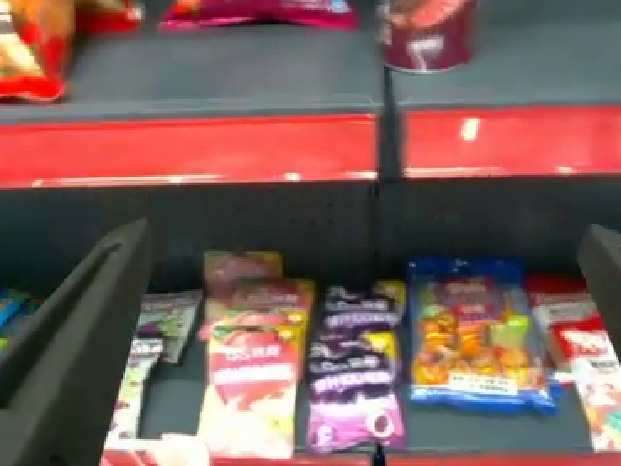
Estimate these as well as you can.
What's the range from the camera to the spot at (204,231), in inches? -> 31
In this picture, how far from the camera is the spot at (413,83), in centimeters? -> 36
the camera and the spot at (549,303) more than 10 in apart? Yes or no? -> Yes.
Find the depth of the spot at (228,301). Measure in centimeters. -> 77
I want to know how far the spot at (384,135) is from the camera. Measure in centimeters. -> 34
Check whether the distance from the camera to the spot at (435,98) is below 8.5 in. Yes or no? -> No.
